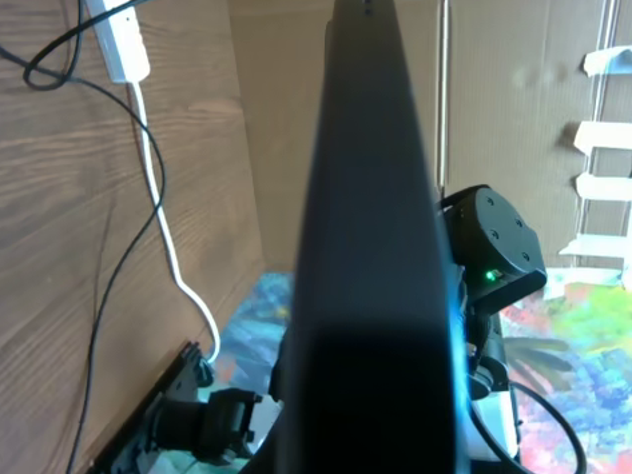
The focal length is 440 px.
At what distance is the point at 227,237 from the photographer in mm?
896

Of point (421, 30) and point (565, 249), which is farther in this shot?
point (565, 249)

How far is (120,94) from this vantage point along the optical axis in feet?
1.874

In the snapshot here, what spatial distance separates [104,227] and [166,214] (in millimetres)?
137

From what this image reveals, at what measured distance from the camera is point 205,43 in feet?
2.629

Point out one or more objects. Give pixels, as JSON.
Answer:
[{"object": "phone", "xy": [370, 237]}]

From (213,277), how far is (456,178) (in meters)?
0.559

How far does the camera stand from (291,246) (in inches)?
42.89

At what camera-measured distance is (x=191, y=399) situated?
68.8cm

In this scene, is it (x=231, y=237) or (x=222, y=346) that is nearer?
(x=231, y=237)

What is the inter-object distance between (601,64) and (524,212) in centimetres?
32.9

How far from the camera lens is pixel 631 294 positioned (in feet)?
3.187

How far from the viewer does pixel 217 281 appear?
845mm

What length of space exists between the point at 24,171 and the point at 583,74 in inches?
37.34

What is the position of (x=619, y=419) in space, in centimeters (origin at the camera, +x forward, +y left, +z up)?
(110.1, -80.7, -48.7)

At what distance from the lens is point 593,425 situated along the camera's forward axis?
3.672 ft

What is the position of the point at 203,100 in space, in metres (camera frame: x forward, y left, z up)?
(0.794, 0.201, 0.246)

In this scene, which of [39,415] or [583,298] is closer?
[39,415]
